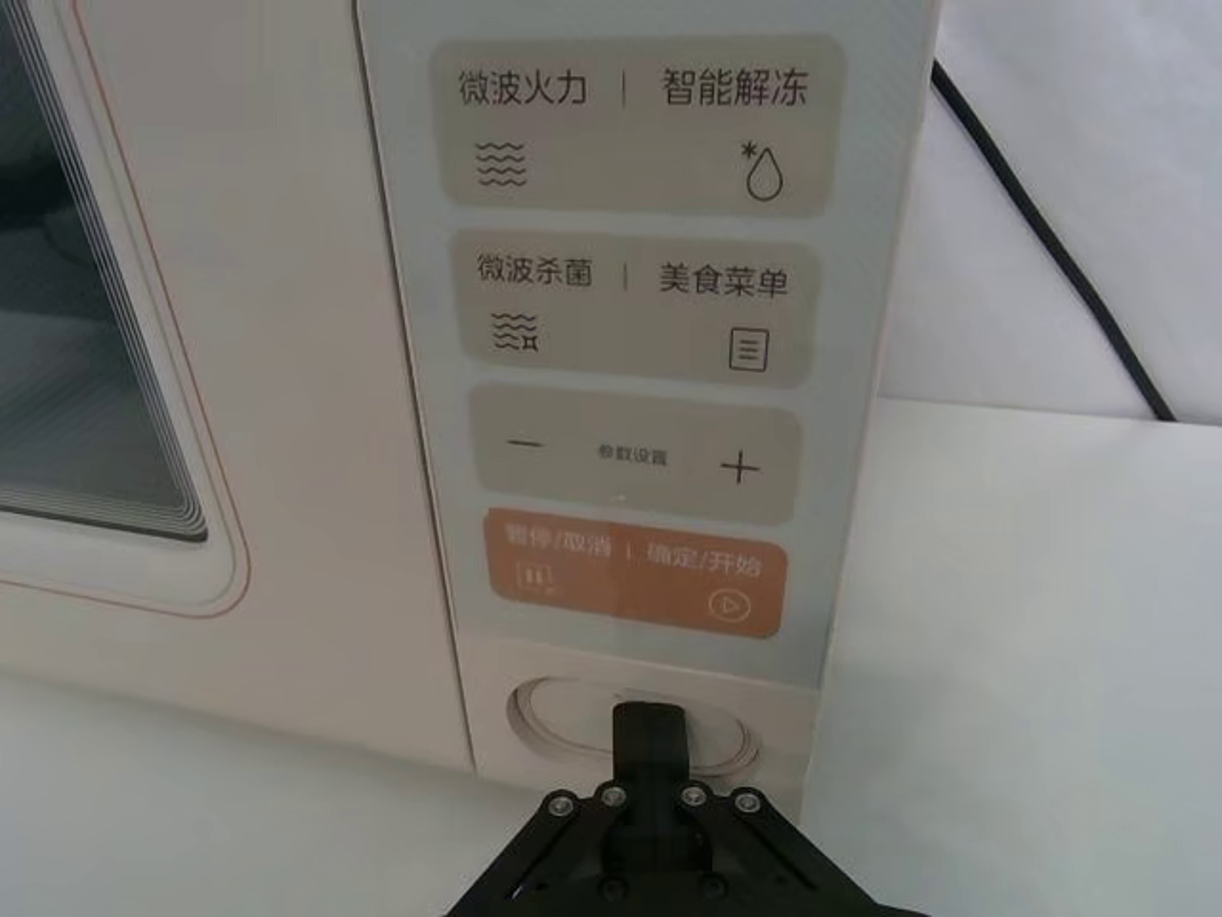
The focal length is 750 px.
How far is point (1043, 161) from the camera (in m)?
0.350
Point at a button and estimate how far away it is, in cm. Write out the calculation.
Position in the image: (676, 457)
Opposite edges: (474, 439), (799, 469)
Apparent span = √((799 - 474)² + (469 - 439)²) = 326 px
Physical span ≈ 5.9 cm
Distance = focal length × physical span / apparent span = 750 × 5.9 / 326 = 13.6 cm
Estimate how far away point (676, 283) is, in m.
0.115
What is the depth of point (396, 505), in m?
0.153
